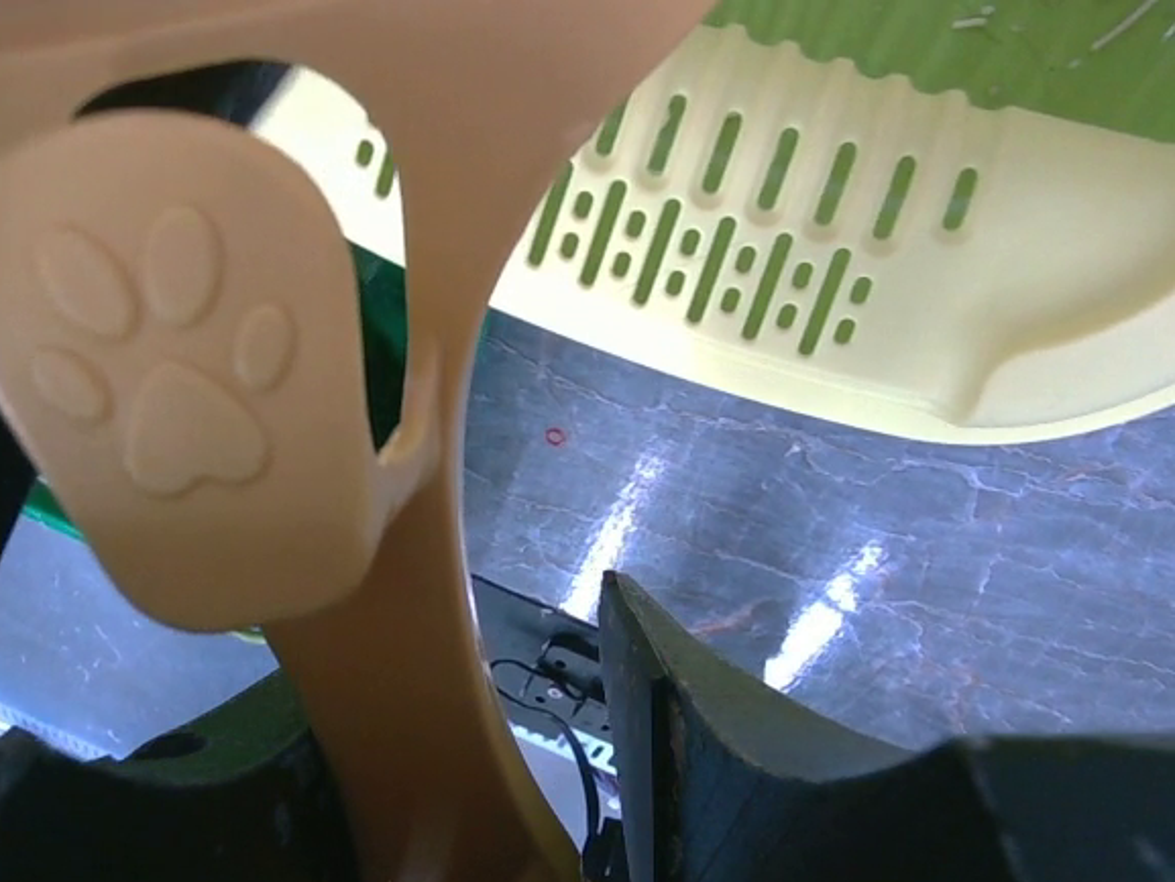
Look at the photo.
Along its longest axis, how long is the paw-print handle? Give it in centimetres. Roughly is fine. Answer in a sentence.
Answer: The longest measurement of the paw-print handle is around 4 centimeters.
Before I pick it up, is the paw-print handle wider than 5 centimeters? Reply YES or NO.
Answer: NO
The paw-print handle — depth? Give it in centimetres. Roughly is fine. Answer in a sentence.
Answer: The paw-print handle sits 5 centimeters from the camera.
